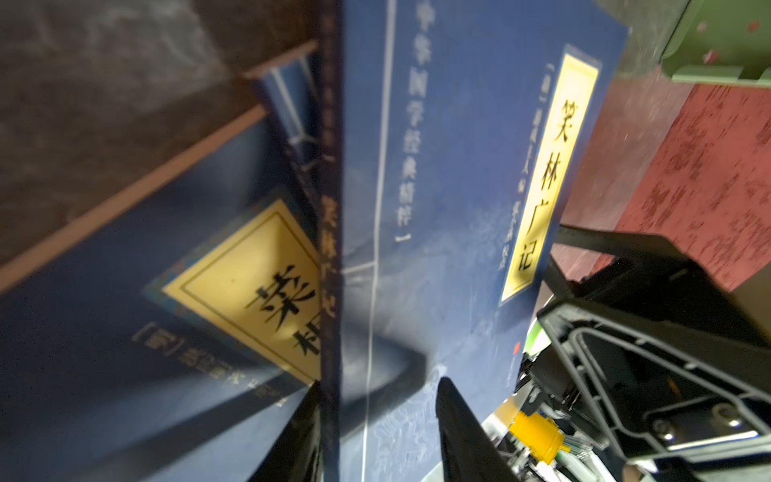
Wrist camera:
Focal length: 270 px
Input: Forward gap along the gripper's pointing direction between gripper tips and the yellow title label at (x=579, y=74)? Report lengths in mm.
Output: 47 mm
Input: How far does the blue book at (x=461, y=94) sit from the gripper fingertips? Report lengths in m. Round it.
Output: 0.09 m
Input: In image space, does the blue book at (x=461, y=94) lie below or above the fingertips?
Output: Above
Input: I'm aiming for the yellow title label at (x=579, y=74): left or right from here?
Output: Right
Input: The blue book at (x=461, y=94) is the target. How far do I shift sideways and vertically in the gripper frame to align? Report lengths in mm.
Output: 18 mm right, 88 mm up
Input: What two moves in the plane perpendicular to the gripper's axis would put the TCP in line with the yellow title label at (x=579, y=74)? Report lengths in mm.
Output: 69 mm right, 94 mm up
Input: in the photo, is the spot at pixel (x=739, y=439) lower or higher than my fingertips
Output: Lower
